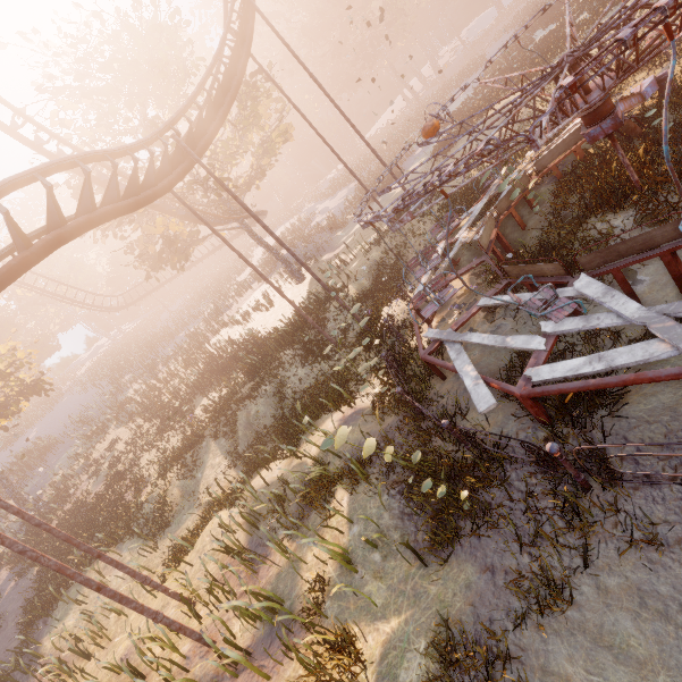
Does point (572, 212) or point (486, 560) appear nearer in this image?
point (486, 560)

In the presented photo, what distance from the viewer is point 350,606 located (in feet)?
21.9

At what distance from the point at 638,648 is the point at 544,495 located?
1.95 metres

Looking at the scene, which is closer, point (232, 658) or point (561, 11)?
point (232, 658)

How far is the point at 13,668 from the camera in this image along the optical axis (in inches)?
479

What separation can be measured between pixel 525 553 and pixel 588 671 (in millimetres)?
1339

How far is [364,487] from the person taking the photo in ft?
26.9

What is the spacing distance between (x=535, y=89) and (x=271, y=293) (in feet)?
85.2

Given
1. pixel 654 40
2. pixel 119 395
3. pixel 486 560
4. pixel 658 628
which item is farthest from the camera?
pixel 119 395

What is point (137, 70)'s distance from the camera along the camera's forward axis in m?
19.1

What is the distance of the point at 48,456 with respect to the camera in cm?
3223

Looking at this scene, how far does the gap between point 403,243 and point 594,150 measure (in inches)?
331

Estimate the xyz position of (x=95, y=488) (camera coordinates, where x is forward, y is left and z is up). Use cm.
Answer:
(2225, 1512, -909)

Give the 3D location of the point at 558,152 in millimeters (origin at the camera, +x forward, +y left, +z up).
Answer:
(10740, -6409, 5550)

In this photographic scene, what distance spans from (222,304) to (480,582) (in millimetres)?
37951

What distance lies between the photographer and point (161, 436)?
858 inches

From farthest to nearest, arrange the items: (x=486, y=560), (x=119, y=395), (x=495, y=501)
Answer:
1. (x=119, y=395)
2. (x=495, y=501)
3. (x=486, y=560)

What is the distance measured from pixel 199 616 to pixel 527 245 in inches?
532

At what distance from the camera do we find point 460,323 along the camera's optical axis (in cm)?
857

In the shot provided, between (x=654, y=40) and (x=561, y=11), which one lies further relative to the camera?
(x=561, y=11)

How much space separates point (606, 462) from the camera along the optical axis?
14.9ft

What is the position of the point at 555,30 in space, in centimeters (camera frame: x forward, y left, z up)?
(2463, -1451, 2107)

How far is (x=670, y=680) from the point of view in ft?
11.3
